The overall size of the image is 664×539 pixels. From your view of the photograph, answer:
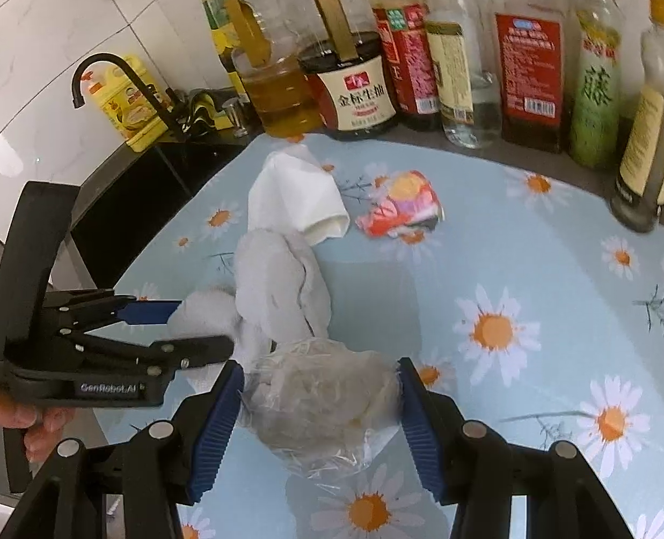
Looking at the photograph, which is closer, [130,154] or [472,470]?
[472,470]

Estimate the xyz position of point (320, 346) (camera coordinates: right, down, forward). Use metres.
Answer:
(-0.004, 0.028, 0.118)

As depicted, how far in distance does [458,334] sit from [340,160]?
239 millimetres

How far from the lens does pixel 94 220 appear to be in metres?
0.618

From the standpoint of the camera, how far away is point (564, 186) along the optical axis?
24.1 cm

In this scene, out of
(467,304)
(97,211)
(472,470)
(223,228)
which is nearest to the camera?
(472,470)

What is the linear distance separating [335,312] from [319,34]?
0.321 meters

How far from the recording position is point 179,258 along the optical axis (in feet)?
1.135

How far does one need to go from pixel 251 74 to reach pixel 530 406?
0.444m

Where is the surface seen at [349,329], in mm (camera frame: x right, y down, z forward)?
(12, 42, 229)

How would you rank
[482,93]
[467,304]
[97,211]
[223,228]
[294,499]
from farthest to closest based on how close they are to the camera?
[97,211]
[223,228]
[482,93]
[467,304]
[294,499]

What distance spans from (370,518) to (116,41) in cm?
99.7

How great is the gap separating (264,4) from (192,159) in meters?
0.388

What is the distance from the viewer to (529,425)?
151 millimetres

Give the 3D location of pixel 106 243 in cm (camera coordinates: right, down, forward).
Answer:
(-53.7, -6.9, 65.3)

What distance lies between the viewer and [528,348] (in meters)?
0.178

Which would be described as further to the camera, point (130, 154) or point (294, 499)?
point (130, 154)

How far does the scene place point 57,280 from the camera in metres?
0.462

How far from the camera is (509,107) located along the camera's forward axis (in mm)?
261

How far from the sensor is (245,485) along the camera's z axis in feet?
0.584

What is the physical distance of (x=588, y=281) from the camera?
0.186 metres

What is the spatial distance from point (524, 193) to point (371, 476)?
0.254 metres

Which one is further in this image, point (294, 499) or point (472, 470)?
point (294, 499)
